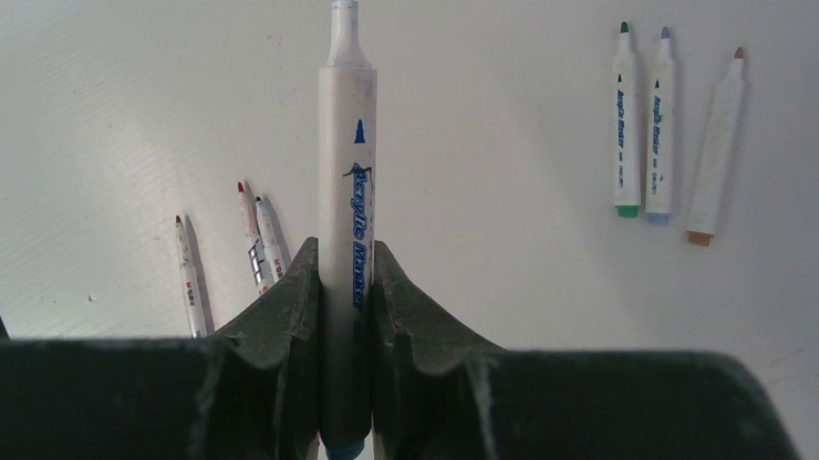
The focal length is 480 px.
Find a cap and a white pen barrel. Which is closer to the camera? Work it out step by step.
Cap: at (628, 211), depth ~ 26.7 cm
White pen barrel: at (348, 83), depth ~ 9.5 cm
Depths: 9.5 < 26.7
Answer: white pen barrel
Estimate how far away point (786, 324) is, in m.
0.26
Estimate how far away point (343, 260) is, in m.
0.10
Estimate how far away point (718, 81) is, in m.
0.27
